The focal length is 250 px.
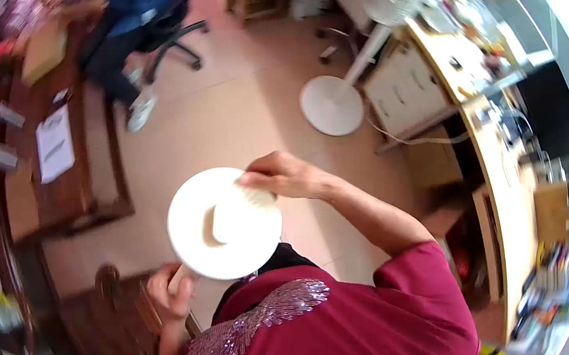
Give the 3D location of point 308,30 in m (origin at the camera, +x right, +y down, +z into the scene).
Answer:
(0.182, -1.017, 1.500)

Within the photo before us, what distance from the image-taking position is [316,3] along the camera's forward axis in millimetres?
1475

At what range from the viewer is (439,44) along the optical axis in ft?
2.471

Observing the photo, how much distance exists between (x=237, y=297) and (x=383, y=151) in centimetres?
112.6

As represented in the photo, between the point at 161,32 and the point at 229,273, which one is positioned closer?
the point at 229,273

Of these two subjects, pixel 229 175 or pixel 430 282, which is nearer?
pixel 430 282

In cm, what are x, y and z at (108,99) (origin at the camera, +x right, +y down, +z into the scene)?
(-98.5, -42.3, 108.2)

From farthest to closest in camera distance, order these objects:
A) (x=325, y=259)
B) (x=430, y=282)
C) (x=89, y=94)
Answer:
(x=325, y=259) → (x=89, y=94) → (x=430, y=282)

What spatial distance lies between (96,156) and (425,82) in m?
1.519

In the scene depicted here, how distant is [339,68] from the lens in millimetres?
1442

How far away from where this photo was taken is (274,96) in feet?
4.638

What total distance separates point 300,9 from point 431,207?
62.04 inches

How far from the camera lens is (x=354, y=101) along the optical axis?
4.239ft

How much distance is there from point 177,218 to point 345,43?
1580 millimetres

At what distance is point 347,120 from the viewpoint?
1.333 meters

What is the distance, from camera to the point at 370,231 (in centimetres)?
33.7

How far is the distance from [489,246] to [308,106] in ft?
3.924

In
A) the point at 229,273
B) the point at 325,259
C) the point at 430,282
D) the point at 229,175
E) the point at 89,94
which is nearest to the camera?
the point at 430,282

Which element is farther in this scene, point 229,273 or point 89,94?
point 89,94

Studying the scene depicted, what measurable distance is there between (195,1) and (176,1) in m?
0.548

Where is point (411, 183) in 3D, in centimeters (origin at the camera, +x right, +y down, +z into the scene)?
(71.9, 4.4, 127.9)

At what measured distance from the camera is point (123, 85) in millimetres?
1119

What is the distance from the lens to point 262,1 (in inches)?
50.71
